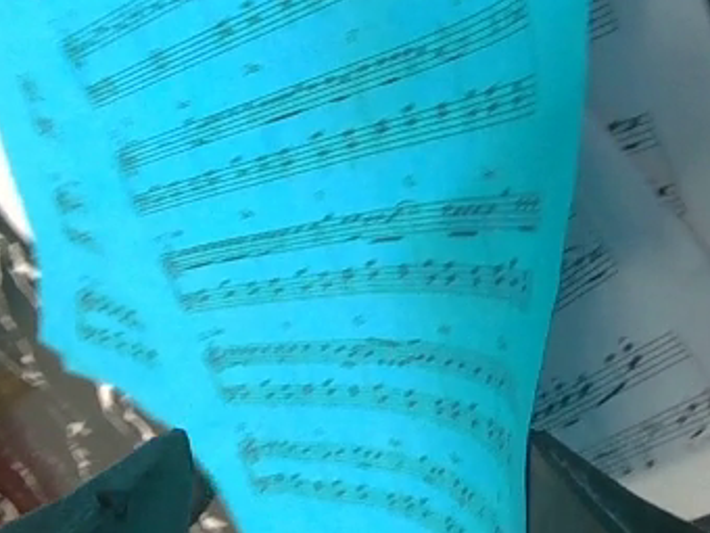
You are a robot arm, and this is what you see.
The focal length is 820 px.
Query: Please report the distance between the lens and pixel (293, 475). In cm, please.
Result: Around 28.5 cm.
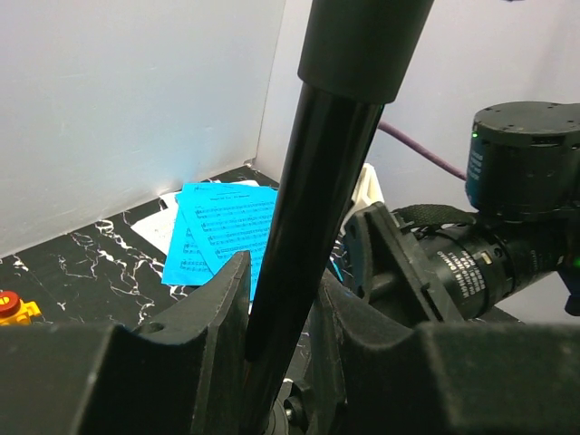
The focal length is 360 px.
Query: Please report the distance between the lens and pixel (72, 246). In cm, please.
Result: Around 54.6 cm.
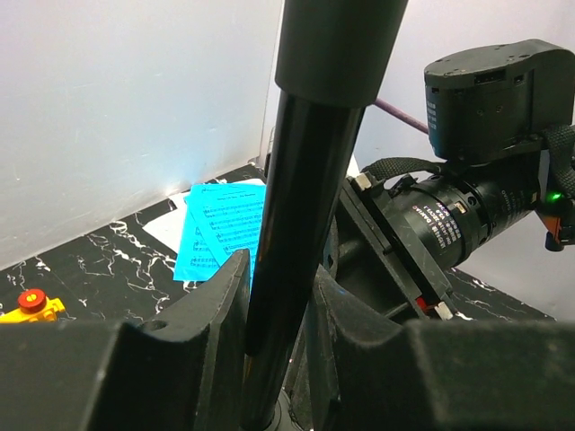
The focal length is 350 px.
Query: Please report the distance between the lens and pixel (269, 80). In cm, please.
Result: Around 80.9 cm.
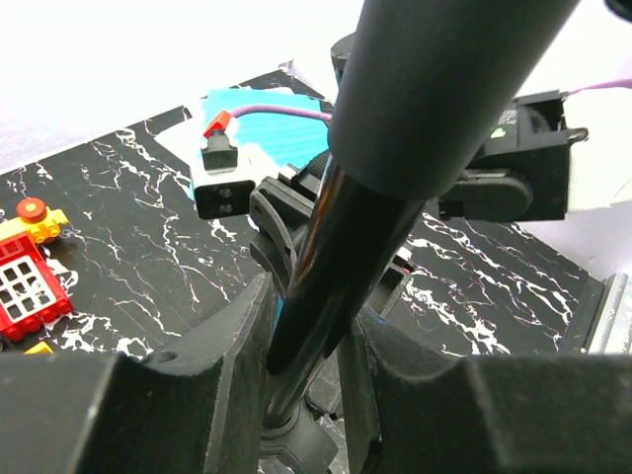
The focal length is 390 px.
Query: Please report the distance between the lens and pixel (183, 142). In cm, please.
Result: Around 62.4 cm.
